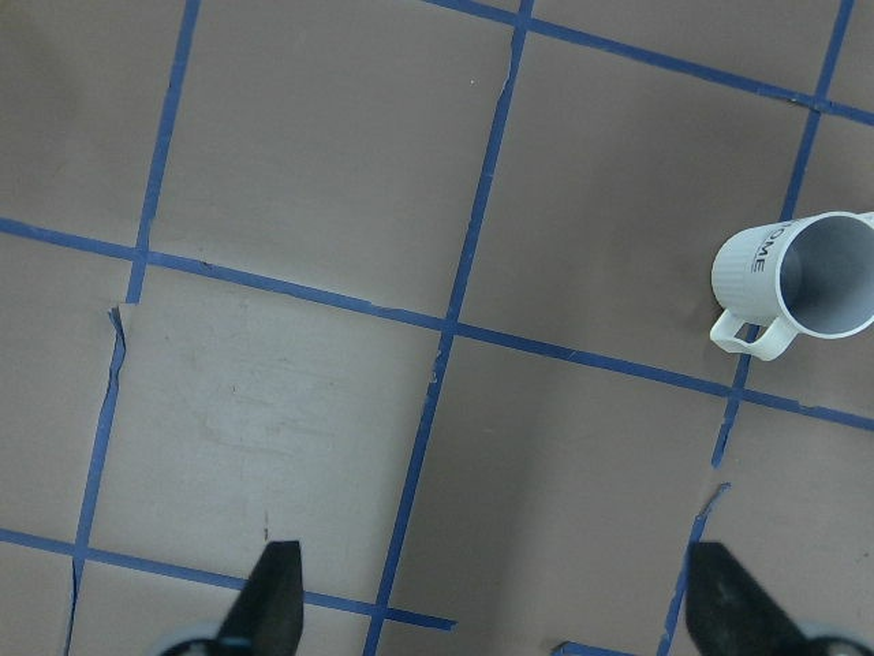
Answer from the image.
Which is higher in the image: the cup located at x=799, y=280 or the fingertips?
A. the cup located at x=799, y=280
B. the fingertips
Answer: A. the cup located at x=799, y=280
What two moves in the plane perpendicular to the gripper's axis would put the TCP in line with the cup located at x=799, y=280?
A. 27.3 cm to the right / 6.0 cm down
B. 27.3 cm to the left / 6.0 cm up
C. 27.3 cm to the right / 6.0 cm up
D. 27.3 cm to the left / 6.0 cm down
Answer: C. 27.3 cm to the right / 6.0 cm up
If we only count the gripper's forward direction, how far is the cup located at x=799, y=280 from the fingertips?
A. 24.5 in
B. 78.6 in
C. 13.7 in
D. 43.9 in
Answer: C. 13.7 in
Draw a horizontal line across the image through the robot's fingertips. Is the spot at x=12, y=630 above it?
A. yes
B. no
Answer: B. no
